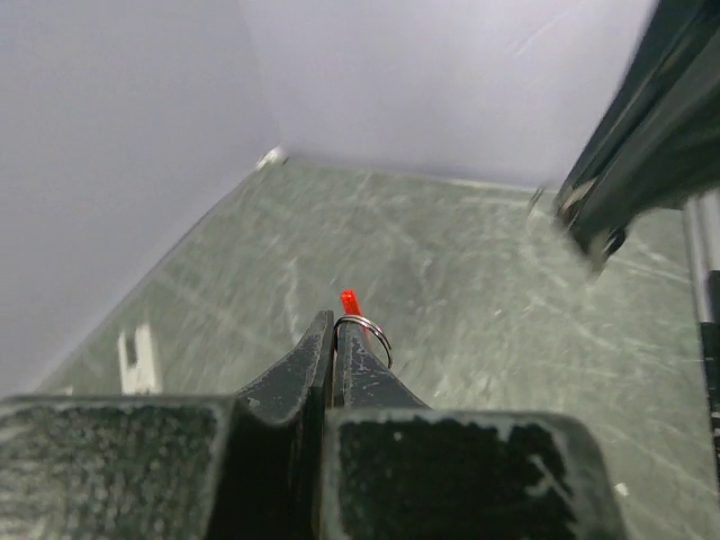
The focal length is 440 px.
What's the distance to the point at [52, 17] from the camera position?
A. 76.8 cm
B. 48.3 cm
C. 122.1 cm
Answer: B. 48.3 cm
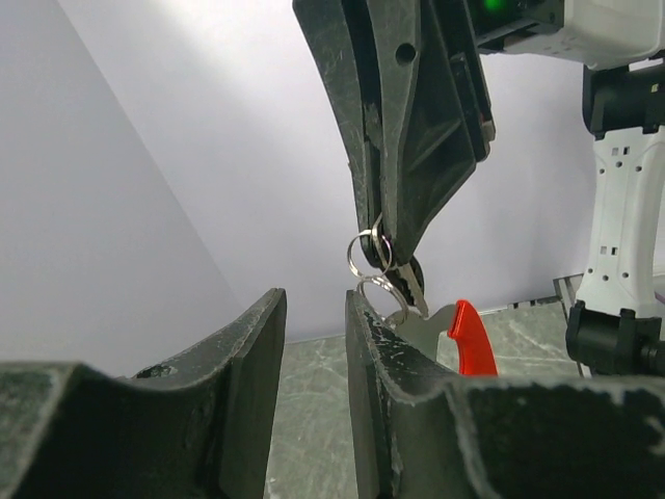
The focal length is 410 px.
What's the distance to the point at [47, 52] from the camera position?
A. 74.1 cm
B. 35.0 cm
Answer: A. 74.1 cm
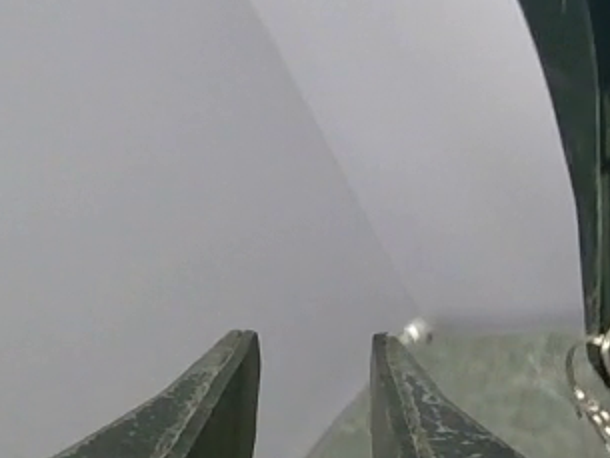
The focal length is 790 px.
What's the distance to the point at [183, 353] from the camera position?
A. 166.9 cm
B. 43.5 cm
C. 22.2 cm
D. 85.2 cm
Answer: D. 85.2 cm
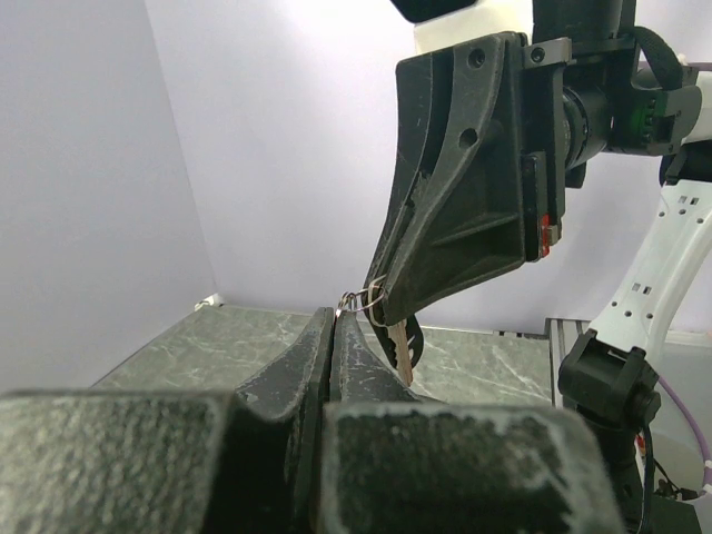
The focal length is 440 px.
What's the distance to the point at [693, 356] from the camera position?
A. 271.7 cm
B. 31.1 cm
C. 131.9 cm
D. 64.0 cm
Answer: D. 64.0 cm
